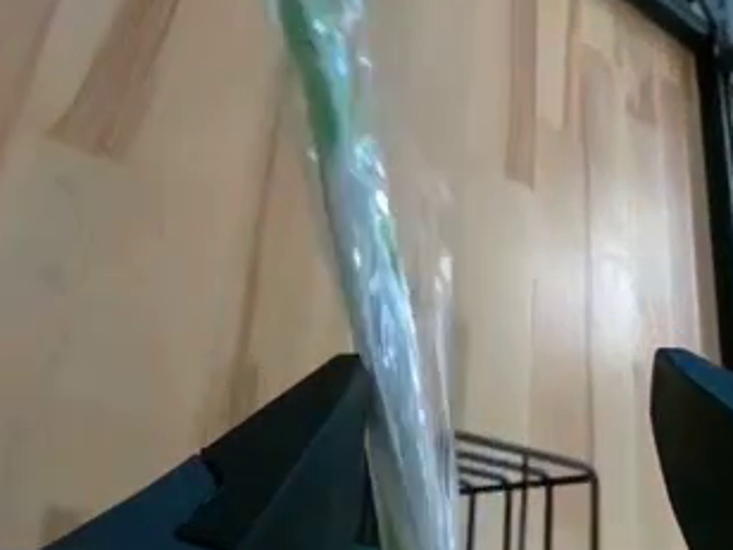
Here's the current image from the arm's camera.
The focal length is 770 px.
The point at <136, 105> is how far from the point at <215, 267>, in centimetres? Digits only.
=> 7.3
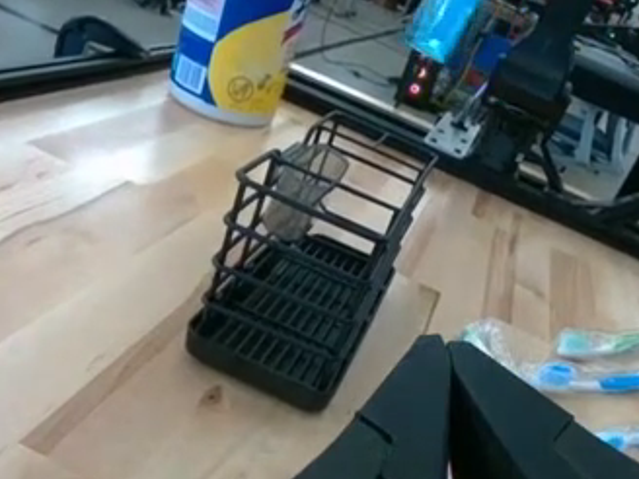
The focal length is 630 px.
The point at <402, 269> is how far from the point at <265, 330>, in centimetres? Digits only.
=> 19.0
